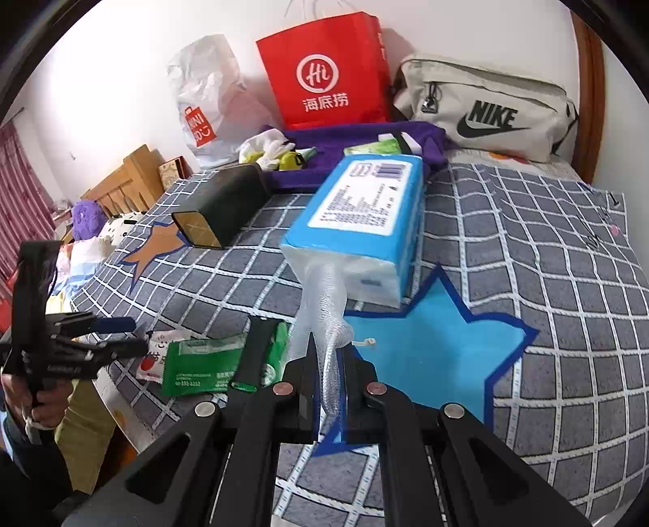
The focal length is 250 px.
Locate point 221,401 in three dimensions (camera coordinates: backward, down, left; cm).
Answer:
(-16.4, 9.8, 8.4)

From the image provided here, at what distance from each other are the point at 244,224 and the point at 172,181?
2.586 feet

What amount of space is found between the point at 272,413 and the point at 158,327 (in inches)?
9.39

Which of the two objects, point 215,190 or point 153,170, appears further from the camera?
point 153,170

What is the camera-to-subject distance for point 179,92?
1.195 feet

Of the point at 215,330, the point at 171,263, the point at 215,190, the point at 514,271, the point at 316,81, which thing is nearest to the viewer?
the point at 514,271

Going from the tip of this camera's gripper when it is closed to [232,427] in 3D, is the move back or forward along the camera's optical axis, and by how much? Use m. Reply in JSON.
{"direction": "back", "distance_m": 0.068}

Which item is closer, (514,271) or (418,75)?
(514,271)

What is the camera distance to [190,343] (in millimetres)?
199

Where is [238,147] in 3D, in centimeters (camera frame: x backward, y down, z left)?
(-48.3, -28.9, 20.6)

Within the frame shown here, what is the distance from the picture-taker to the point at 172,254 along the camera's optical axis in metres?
0.318

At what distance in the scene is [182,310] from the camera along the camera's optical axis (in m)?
0.235

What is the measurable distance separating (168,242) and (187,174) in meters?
0.662

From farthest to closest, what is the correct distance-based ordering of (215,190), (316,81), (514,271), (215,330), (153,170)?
(153,170) → (316,81) → (215,190) → (215,330) → (514,271)

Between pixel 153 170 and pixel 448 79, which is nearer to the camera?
pixel 448 79

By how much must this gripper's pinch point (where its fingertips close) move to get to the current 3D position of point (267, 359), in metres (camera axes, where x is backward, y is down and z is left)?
(-0.049, 0.027, 0.049)

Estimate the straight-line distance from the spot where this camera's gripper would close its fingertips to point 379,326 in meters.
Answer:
0.061

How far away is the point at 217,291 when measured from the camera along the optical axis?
24.3 cm

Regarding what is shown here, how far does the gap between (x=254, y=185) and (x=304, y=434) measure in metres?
0.319

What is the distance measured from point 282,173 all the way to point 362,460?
336 millimetres

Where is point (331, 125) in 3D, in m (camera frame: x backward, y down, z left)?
(-0.443, -0.306, -0.003)

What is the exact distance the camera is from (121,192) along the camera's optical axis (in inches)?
37.57

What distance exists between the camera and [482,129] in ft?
1.035

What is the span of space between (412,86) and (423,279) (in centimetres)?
38.5

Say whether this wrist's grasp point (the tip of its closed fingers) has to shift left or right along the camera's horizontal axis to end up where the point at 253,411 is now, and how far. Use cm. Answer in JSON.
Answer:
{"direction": "left", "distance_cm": 2.4}

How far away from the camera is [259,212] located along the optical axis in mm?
331

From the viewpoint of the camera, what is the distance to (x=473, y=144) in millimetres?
347
